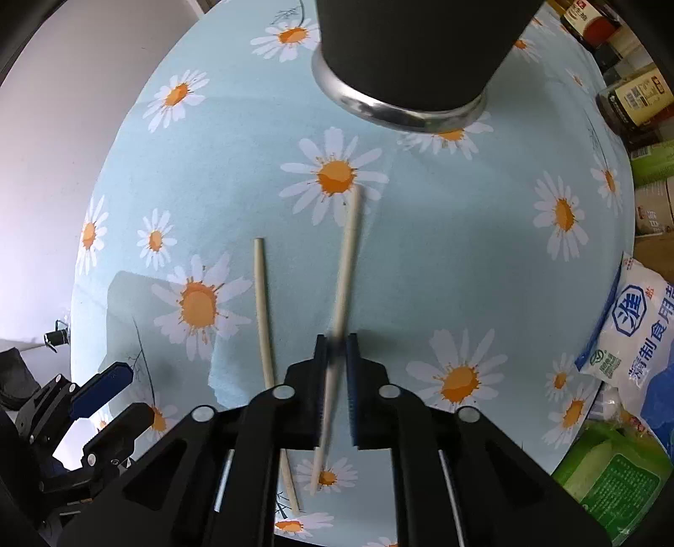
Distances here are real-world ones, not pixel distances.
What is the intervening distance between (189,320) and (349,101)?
0.155 meters

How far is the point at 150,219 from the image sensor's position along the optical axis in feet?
0.436

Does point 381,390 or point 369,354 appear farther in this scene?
point 369,354

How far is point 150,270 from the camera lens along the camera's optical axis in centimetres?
13.3

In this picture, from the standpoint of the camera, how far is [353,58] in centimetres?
9.2

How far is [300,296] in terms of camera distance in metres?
0.128

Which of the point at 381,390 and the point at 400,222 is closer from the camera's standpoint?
the point at 381,390

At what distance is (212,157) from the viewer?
0.426 ft

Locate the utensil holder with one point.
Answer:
(413,55)

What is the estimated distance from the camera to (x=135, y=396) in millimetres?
136

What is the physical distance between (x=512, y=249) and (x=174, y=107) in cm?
24.4

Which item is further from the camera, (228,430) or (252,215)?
(252,215)

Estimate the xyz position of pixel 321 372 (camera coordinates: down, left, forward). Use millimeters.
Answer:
(35, 5, 91)

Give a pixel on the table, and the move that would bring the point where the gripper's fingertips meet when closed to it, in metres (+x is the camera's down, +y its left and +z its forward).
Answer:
(484, 236), offset (-0.060, -0.081, -0.006)

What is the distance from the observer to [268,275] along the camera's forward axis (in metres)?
0.129

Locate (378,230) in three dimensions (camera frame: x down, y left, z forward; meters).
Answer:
(-0.024, -0.022, 0.126)

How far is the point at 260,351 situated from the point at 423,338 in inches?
3.37

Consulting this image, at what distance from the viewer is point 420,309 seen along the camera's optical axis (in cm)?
12.5

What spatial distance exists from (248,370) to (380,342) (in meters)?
0.073
